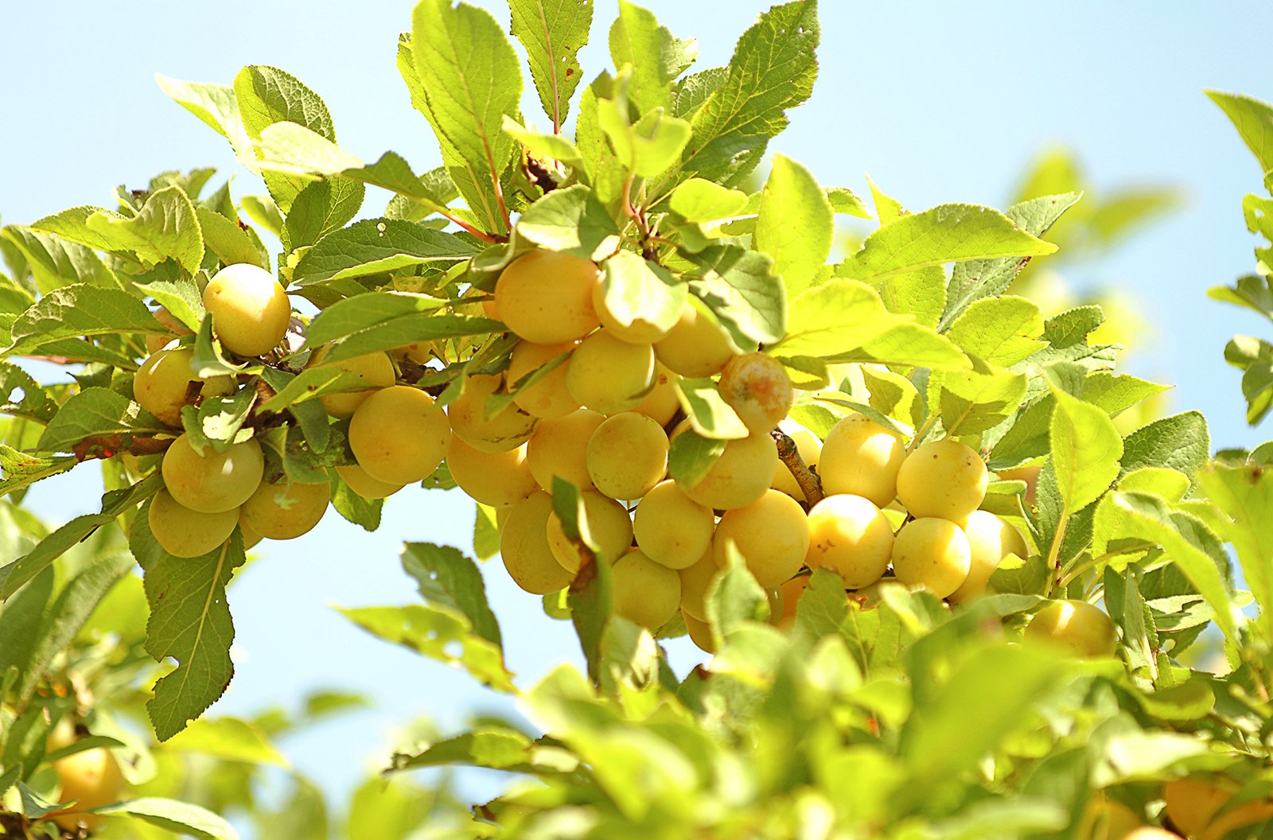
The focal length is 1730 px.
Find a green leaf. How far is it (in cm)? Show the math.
Location: (188, 624)
Opposite edges: (149, 507), (184, 725)
Apparent span = √((184 - 149)² + (725 - 507)²) = 221 px
True span ≈ 5.8 cm
Distance = focal length × true span / apparent span = 1730 × 5.8 / 221 = 45.4 cm
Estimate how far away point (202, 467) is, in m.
0.413
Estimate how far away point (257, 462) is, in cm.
42.4
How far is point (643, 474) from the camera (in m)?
0.404
